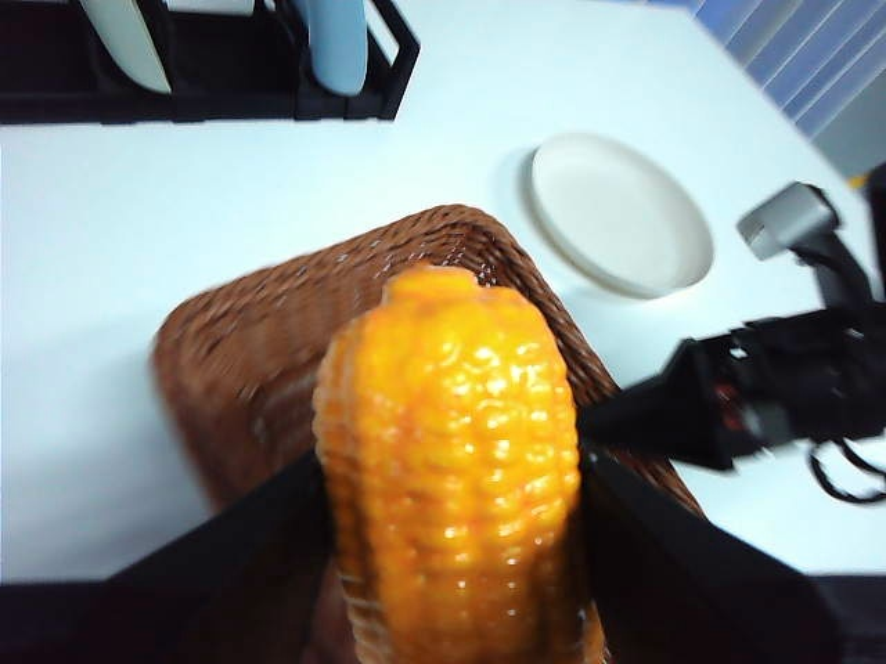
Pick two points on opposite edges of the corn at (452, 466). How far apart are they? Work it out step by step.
Actual size ~ 4.5 cm
Edge pixels: (324, 474), (578, 460)
Size in the image = sqrt((578 - 324)**2 + (474 - 460)**2) = 254 px
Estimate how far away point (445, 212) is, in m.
0.42
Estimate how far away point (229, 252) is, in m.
0.44
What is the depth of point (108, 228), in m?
0.42
